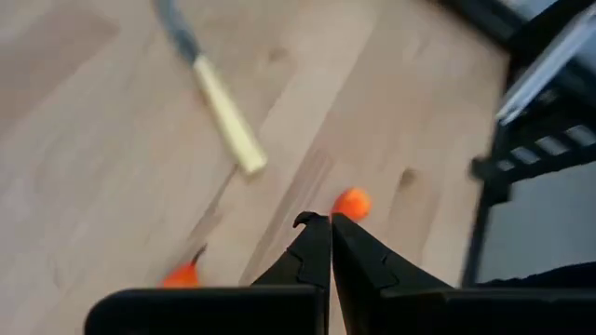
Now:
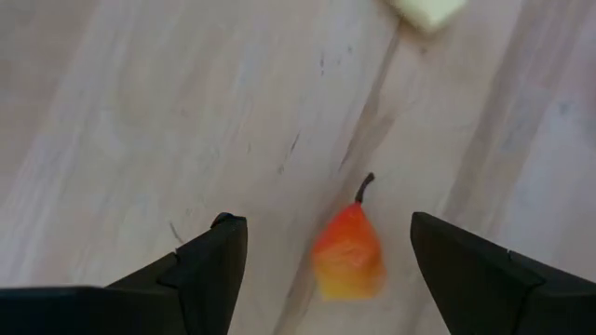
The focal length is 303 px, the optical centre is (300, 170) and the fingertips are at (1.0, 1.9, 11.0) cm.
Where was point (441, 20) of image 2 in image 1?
[254, 169]
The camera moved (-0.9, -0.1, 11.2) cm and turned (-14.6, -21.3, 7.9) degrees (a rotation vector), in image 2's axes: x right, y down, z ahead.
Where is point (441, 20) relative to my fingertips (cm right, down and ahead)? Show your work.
Same point in image 1: (254, 169)
Lens distortion: small
Without the rotation = (254, 169) rotated by (14.6, 21.3, -7.9) degrees = (363, 87)
Shift in x = 363 - 441 = -78 px
Pixels from centre = 363 - 300 = 63 px
Depth = (focal length · move right - pixels from centre · move ahead) / shift = (303 · (-0.9) - 63 · 11.2) / (-78) = (-272.7 - 705.6) / (-78) = -978.3 / (-78) = 12.5 cm
Right of the camera ≈ 6.0 cm
Down from the camera ≈ -6.3 cm
Offset = (right, down, depth) - fingertips = (6.0, -6.3, 12.5) - (1.0, 1.9, 11.0) = (5.0, -8.2, 1.5) cm
Would the fingertips close on that exact spot? no
